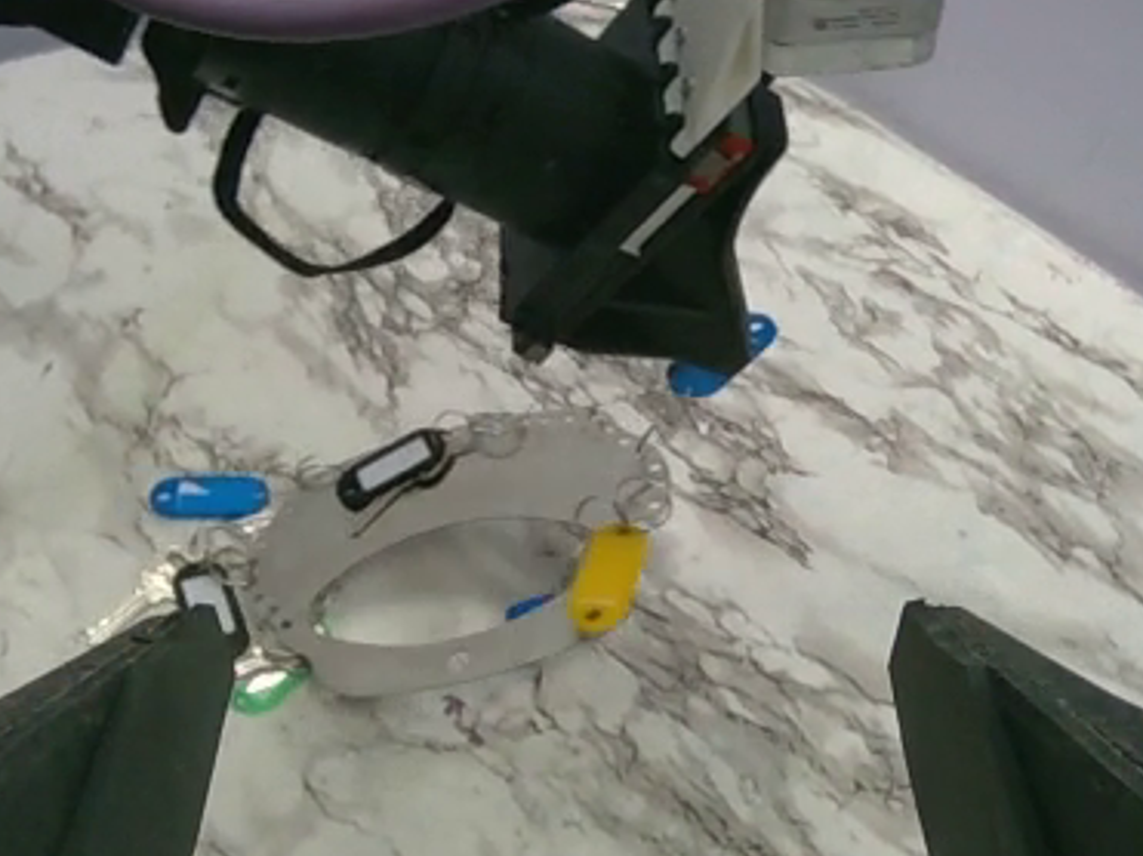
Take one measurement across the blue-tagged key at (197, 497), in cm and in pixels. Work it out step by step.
Actual size ≈ 4.9 cm
Edge pixels: (149, 497), (269, 497)
Size in pixels = 269 - 149 = 120 px
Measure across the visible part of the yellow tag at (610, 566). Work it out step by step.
Actual size ≈ 4.4 cm
Edge pixels: (588, 635), (624, 527)
Size in pixels = √((624 - 588)² + (635 - 527)²) = 114 px
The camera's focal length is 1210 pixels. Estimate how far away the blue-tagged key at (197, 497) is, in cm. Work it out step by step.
Depth = focal length · actual size / size in pixels = 1210 · 4.9 / 120 = 49.4 cm
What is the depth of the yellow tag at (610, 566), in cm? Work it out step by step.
Depth = focal length · actual size / size in pixels = 1210 · 4.4 / 114 = 46.7 cm
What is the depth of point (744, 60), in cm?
28.5
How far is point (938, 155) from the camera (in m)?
0.793
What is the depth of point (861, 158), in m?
0.776
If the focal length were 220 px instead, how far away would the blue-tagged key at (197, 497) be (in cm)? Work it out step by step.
Depth = focal length · actual size / size in pixels = 220 · 4.9 / 120 = 9.0 cm
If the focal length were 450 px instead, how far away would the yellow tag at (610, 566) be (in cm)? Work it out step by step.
Depth = focal length · actual size / size in pixels = 450 · 4.4 / 114 = 17.4 cm
